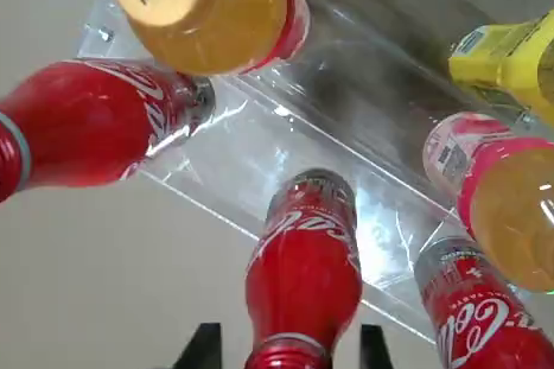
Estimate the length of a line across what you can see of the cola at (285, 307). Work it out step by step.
Physical span ≈ 4.2 cm
Endpoints: (247, 305), (355, 312)
Apparent span = sqrt((355 - 247)^2 + (312 - 305)^2) = 108 px
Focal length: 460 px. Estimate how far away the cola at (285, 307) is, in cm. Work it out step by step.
Depth = focal length * physical span / apparent span = 460 * 4.2 / 108 = 17.9 cm
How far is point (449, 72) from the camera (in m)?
0.422
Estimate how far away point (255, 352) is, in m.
0.145
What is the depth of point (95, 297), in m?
0.510
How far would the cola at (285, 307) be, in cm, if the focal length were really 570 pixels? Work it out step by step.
Depth = focal length * physical span / apparent span = 570 * 4.2 / 108 = 22.2 cm
